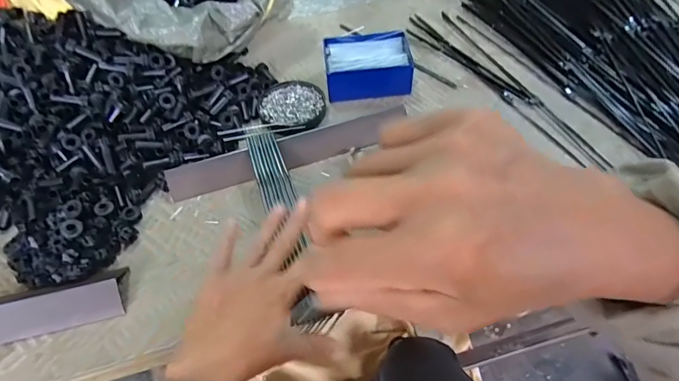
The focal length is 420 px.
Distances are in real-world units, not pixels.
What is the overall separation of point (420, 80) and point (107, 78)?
392 millimetres

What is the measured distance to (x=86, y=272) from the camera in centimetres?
39.9

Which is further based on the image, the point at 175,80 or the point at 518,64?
the point at 518,64

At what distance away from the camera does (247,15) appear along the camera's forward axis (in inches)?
21.87

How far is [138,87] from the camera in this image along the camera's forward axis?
0.499m

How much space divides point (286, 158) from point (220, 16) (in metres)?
0.212

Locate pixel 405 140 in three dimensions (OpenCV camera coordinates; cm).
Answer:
(2.7, -2.0, 17.4)

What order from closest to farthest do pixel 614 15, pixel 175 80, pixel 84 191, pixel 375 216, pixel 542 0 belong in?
pixel 375 216 → pixel 84 191 → pixel 175 80 → pixel 614 15 → pixel 542 0

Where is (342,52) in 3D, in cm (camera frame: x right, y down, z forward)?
(0.3, -18.3, 56.6)

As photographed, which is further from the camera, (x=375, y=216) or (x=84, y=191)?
(x=84, y=191)

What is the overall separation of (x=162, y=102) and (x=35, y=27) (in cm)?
18.9

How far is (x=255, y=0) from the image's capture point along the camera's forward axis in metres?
0.558

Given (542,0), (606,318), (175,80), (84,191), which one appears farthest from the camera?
(542,0)

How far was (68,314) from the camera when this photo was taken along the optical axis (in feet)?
1.262

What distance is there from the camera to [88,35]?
51.0cm

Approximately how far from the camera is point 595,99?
529 mm

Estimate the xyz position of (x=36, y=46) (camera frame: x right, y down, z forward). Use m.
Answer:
(-0.359, -0.170, 0.500)

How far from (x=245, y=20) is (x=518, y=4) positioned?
40.8 centimetres

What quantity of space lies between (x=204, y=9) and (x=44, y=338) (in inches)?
16.01

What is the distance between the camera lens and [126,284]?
16.11 inches

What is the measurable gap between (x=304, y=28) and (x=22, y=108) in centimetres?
39.8

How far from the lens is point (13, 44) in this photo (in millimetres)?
529

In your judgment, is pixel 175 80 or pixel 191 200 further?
pixel 175 80
